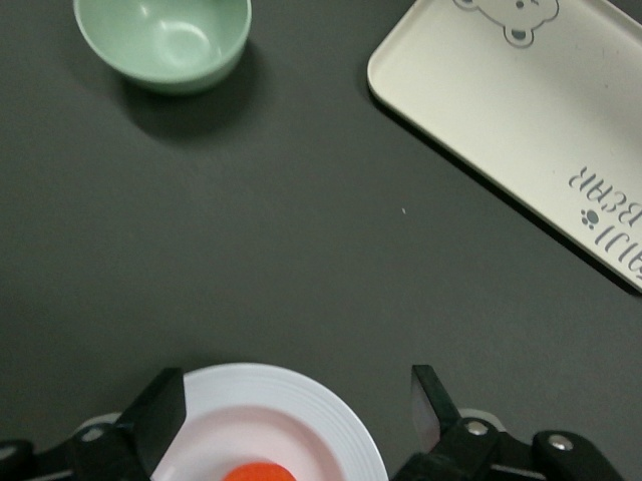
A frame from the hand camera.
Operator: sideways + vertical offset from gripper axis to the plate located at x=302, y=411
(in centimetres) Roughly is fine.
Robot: 1 to the left, 7 down
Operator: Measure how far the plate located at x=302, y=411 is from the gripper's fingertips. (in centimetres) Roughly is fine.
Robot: 14
